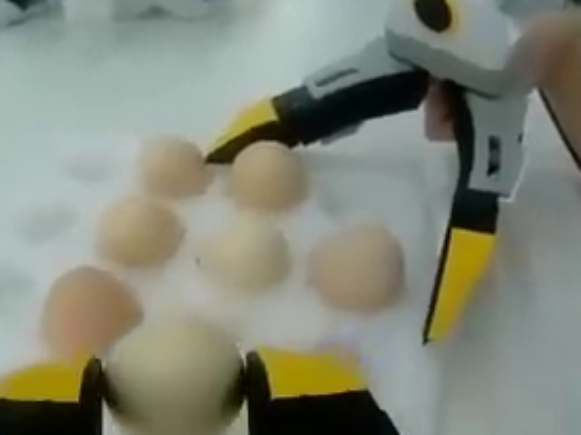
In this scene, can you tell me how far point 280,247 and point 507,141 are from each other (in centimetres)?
12.2

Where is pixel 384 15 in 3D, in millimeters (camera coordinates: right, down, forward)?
(154, -286, 613)

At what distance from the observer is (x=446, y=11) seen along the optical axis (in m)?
0.189

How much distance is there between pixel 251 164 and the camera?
0.236 meters

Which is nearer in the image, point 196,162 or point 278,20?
point 196,162

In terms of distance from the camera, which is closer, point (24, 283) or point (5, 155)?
point (24, 283)

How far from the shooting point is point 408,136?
308mm

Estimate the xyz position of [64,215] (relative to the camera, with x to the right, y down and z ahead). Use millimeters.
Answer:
(-121, 1, 222)

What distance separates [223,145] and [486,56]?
0.505 feet

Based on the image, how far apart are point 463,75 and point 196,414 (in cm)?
19.4

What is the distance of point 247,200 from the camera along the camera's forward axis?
234 mm

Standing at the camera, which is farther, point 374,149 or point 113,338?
point 374,149

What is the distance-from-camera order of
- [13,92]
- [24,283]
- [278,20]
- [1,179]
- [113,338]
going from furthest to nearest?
[278,20] → [13,92] → [1,179] → [24,283] → [113,338]

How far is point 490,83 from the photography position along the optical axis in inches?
8.05

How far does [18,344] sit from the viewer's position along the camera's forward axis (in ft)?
0.524

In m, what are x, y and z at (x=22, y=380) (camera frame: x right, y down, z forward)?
(-0.056, 0.039, 0.082)

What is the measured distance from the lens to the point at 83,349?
6.23 inches

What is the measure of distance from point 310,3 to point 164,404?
0.661 meters

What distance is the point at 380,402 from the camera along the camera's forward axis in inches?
6.41

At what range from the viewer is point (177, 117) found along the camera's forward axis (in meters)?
0.363

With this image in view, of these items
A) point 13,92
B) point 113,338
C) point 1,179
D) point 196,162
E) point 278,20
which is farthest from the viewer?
point 278,20

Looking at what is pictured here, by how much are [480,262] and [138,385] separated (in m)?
0.139

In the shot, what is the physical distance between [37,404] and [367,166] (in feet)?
0.759
